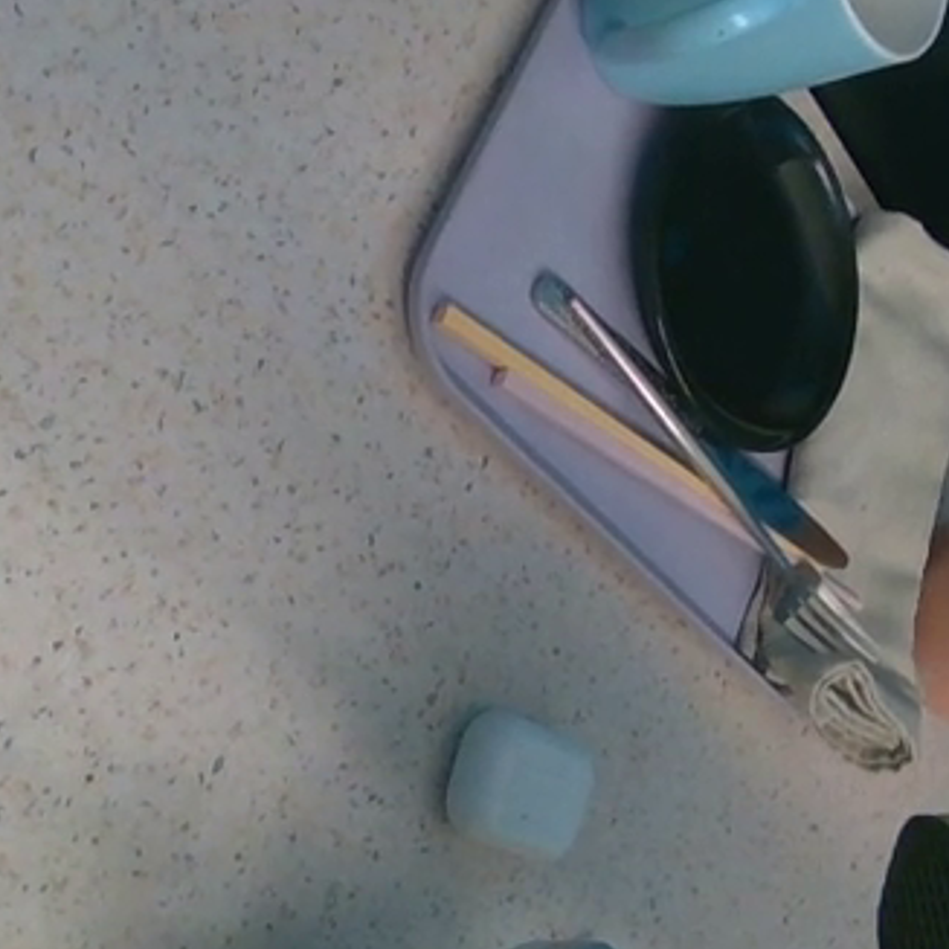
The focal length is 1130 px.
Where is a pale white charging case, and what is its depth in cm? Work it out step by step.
Pixel: (520, 779)
Endpoints: (499, 846), (541, 722)
Apparent size = sqrt((541 - 499)^2 + (846 - 722)^2) = 131 px
Actual size: about 4.4 cm
Distance = focal length * actual size / apparent size = 1130 * 4.4 / 131 = 38.0 cm
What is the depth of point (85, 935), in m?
0.307
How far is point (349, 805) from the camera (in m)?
0.363
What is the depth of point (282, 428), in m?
0.349
